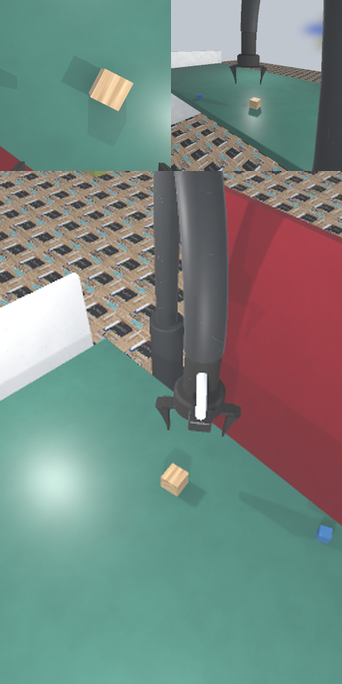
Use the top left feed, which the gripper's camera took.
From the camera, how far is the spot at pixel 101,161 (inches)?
Roughly 9.6 in.
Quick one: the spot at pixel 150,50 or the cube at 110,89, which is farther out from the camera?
The spot at pixel 150,50.
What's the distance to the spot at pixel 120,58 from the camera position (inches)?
Roughly 9.1 in.
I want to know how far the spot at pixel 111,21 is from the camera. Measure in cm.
Roughly 22.5 cm.
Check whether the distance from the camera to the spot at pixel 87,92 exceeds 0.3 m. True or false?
False.
